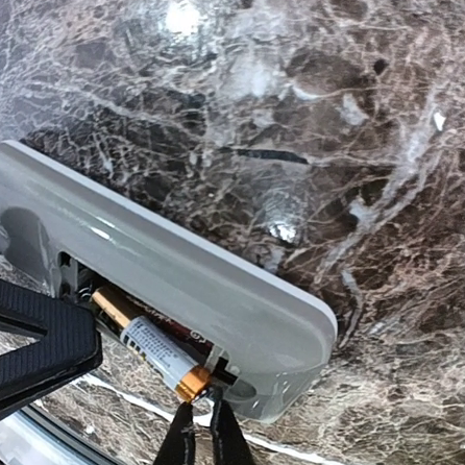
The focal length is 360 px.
Moving the battery near [148, 345] toward the upturned remote control near [180, 266]: up or down, as seen in the picture?
up
in the photo, which way should the gripper shift sideways to get in line with the battery near [148, 345]?
left
